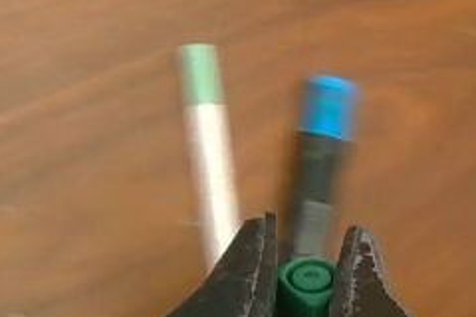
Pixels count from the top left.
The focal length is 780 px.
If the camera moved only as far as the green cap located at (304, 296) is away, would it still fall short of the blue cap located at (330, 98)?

Yes

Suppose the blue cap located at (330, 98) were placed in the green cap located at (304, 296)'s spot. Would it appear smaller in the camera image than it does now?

No

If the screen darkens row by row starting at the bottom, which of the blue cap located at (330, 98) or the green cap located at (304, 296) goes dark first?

The green cap

